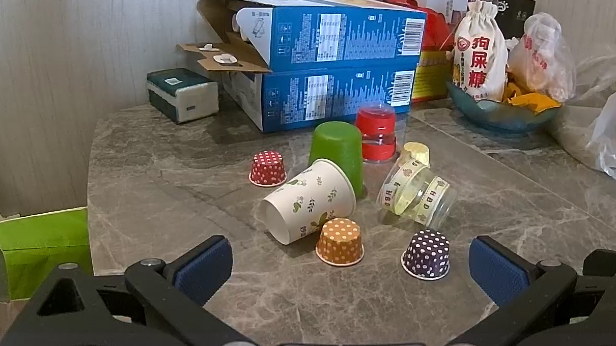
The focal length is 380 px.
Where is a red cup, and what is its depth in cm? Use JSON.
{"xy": [375, 130], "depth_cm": 53.5}
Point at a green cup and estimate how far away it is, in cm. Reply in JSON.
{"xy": [337, 150], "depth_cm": 42.4}
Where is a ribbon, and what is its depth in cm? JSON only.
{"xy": [430, 202], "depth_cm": 38.8}
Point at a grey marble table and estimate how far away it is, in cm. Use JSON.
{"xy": [298, 300], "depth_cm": 31.0}
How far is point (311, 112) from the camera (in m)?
0.625
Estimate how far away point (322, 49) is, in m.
0.576
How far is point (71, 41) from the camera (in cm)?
54.5
